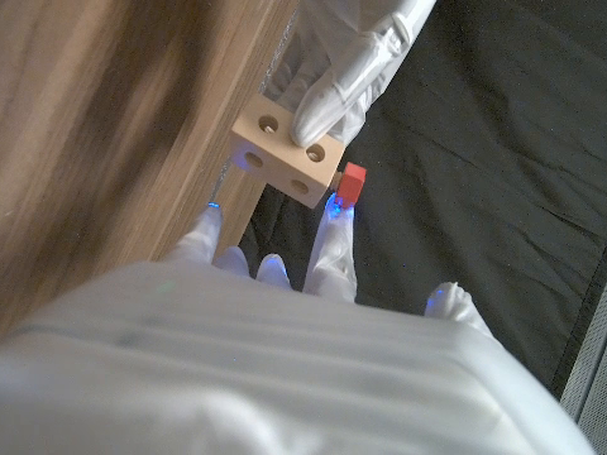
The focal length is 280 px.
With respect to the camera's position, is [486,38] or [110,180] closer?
[110,180]

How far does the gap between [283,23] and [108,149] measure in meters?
0.301

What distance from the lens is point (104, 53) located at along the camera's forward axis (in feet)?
0.581

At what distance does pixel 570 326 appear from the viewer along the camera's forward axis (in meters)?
0.660

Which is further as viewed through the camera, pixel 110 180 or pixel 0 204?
pixel 110 180

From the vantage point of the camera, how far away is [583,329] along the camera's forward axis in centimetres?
65.9

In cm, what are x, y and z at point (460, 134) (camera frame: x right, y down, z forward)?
(38.0, -20.7, 69.4)

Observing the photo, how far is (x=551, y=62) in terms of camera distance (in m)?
0.704

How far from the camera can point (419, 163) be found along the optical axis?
2.263 ft

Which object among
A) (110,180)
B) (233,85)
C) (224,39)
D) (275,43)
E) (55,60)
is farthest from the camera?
(275,43)

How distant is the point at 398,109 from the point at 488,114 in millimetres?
217

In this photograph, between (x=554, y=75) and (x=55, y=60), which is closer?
(x=55, y=60)

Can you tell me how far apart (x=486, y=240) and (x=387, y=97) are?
39.6cm

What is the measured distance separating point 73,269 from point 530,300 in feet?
2.795

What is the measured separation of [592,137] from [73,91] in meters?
0.989

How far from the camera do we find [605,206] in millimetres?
680

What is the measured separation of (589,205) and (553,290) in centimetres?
20.8

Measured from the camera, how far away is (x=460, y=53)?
27.88 inches

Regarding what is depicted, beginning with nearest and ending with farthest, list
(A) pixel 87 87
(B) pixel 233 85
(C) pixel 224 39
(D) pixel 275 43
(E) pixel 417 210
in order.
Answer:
(A) pixel 87 87, (C) pixel 224 39, (B) pixel 233 85, (D) pixel 275 43, (E) pixel 417 210

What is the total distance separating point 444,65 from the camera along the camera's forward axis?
707 millimetres

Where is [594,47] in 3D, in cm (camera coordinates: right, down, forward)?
(70.8, -40.3, 70.6)

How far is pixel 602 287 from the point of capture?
2.185 ft

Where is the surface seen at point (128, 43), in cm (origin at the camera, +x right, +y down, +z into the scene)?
(-11.5, -11.2, 19.0)
